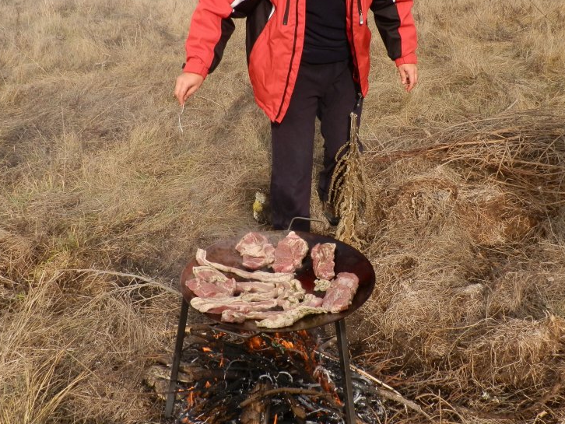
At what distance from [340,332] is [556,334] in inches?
46.3

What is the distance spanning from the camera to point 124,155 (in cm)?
470

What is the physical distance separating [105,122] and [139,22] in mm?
3479

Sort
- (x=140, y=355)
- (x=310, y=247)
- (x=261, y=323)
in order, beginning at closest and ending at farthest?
(x=261, y=323) → (x=310, y=247) → (x=140, y=355)

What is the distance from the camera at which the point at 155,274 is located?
11.5ft

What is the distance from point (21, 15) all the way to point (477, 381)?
8.27m

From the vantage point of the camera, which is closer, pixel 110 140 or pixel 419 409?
pixel 419 409

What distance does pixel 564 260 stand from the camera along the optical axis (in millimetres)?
3249

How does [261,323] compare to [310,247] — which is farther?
[310,247]

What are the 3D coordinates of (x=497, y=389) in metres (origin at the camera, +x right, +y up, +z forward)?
(0.93, -0.77, 2.58)

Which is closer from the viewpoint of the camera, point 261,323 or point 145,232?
point 261,323

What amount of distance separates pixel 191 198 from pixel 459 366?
7.39ft

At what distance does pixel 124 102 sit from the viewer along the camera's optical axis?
5779 millimetres

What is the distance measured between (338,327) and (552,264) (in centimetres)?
177

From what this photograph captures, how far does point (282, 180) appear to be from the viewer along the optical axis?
3.32m

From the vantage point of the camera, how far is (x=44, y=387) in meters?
2.49

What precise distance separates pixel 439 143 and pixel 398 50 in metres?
1.03

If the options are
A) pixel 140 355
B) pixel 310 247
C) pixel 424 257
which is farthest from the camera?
pixel 424 257

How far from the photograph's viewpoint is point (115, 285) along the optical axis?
322cm

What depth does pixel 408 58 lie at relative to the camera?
3201 mm

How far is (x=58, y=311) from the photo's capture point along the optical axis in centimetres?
305

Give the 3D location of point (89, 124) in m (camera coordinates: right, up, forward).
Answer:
(-1.71, 0.77, 5.29)

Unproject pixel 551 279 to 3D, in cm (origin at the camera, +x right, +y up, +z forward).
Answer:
(141, -35, 311)
